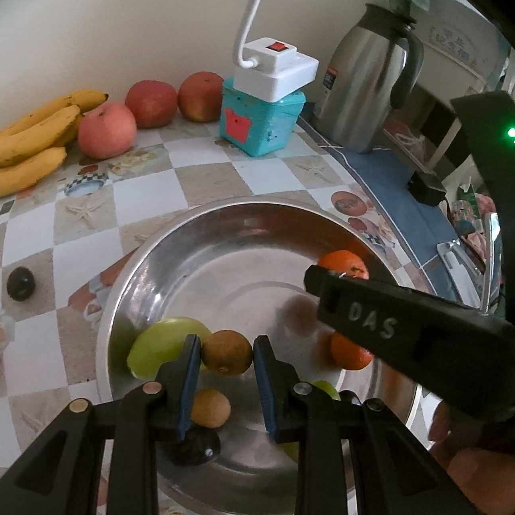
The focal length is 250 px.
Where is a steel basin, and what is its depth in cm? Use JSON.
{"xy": [124, 315], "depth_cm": 14.3}
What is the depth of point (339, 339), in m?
0.15
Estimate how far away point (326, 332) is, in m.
0.18
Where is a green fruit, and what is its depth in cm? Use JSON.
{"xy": [160, 347], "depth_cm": 13.0}
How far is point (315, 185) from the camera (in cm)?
25.8
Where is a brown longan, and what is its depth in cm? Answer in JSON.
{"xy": [227, 352], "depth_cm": 11.1}
